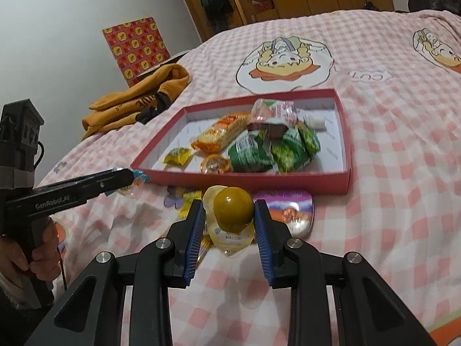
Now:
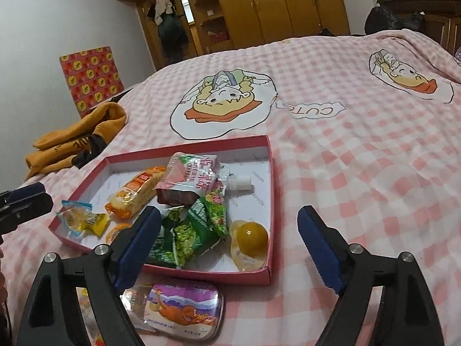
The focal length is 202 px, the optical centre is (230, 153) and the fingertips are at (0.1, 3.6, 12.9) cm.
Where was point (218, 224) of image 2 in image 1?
[311, 144]
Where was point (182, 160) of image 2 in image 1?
[266, 103]
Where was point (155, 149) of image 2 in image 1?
[232, 99]
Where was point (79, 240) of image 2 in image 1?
[164, 170]
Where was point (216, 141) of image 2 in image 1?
[292, 91]
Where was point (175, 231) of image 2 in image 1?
[273, 152]
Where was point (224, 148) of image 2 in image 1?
[298, 98]
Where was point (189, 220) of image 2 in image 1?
[285, 143]
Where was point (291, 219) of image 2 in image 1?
[359, 147]
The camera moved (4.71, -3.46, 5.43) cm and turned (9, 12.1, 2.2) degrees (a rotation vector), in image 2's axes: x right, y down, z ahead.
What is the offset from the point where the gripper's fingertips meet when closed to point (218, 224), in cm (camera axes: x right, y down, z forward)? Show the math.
Match in image 1: (311, 144)
Lens distortion: too large to triangulate
Depth by eye ≈ 14.9 cm
Right of the camera ≈ -1.0 cm
Down from the camera ≈ 5.5 cm
From the fingertips = (right, down, depth) − fingertips = (-1.0, 5.5, 14.9) − (0.1, 3.6, 12.9) = (-1.1, 1.9, 2.0) cm
Between the fingers? no
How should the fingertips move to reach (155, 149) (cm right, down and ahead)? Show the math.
Match in image 1: (232, 99)
Lens distortion: too large to triangulate
Depth by eye ≈ 28.9 cm
Right of the camera ≈ -11.4 cm
Down from the camera ≈ -0.6 cm
From the fingertips = (right, down, depth) − fingertips = (-11.4, -0.6, 28.9) − (0.1, 3.6, 12.9) = (-11.5, -4.2, 16.0) cm
Between the fingers? no
